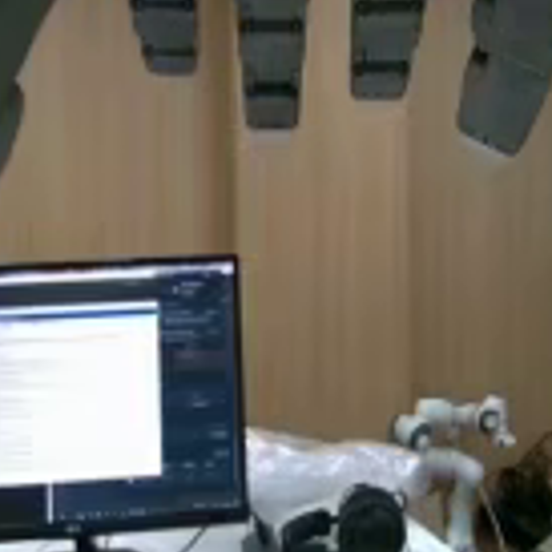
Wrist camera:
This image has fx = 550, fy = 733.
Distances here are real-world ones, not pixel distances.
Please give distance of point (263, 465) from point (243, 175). 1.69m.
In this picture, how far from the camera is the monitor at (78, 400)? 0.86m.
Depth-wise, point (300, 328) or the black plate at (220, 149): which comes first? This photo doesn't show any black plate.
